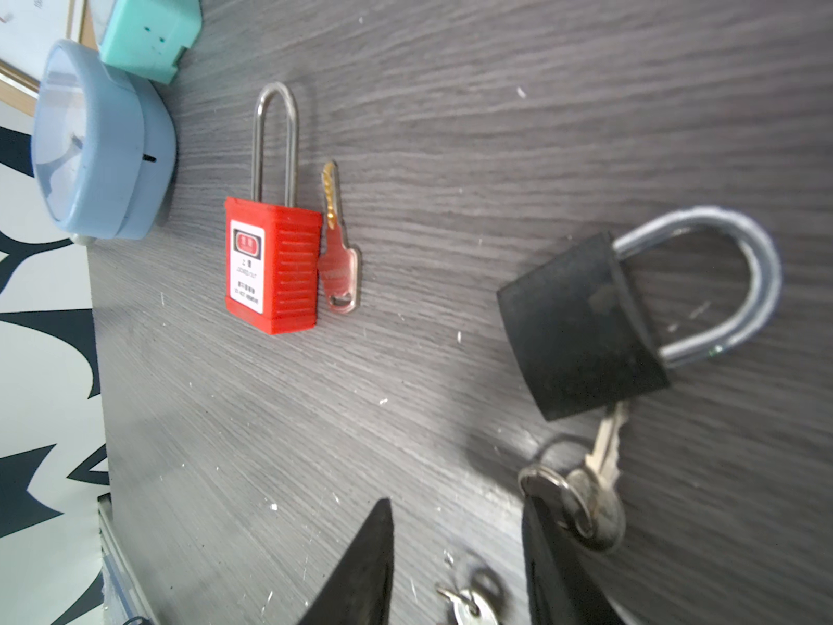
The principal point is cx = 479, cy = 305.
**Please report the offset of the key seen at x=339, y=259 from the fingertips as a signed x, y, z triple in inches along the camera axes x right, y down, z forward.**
(-1.8, -2.8, 1.5)

